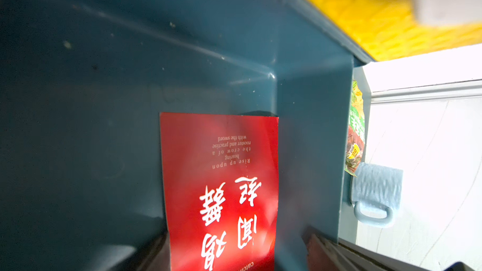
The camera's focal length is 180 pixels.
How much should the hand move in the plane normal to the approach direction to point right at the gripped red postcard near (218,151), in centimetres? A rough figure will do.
left 1, up 4
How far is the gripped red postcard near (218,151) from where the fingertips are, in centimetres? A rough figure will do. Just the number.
5
